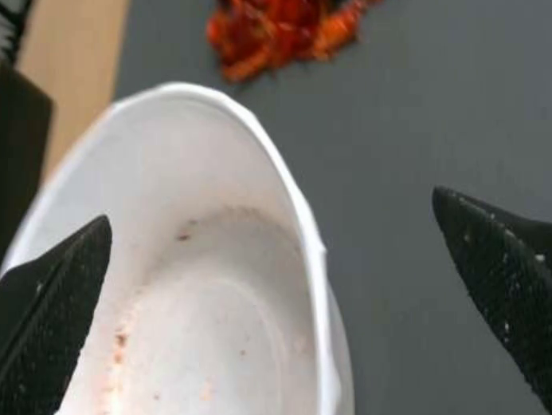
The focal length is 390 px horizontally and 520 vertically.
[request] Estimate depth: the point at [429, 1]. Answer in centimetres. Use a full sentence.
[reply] Measured from the camera, the point at [429, 1] is 24.8 centimetres away.
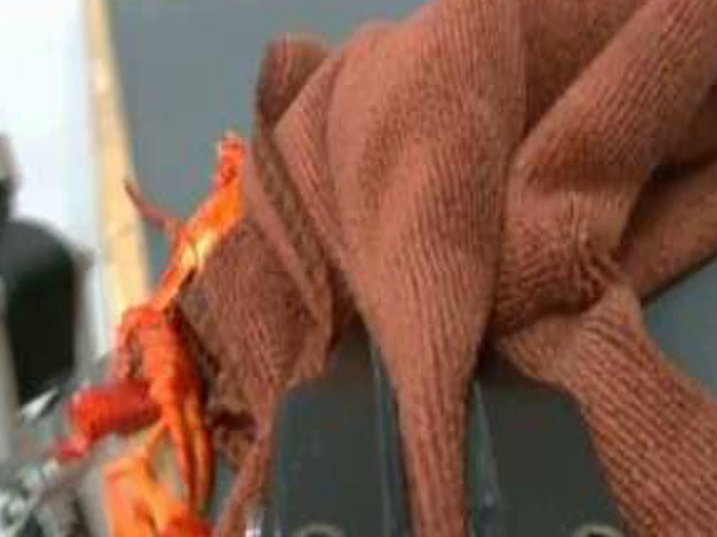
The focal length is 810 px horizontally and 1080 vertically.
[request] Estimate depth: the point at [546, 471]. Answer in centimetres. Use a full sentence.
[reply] Measured from the camera, the point at [546, 471] is 9.5 centimetres away.
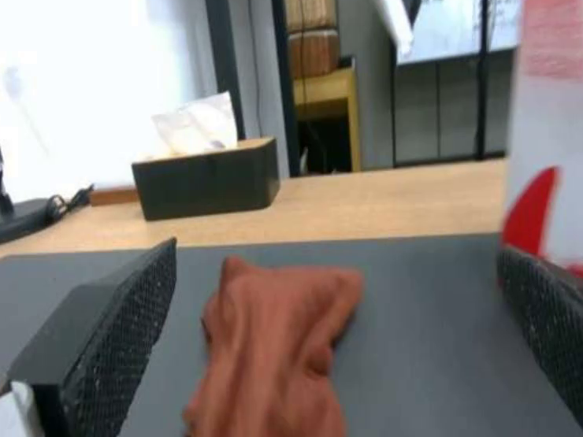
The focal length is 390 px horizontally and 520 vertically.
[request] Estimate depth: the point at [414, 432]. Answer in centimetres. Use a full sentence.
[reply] Measured from the camera, the point at [414, 432] is 23.3 centimetres away.
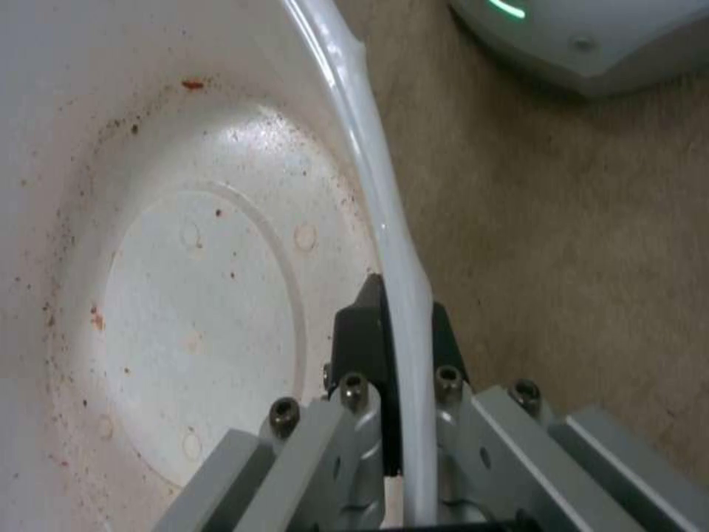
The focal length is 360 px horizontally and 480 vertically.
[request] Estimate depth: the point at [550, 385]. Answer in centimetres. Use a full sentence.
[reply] Measured from the camera, the point at [550, 385] is 60.9 centimetres away.
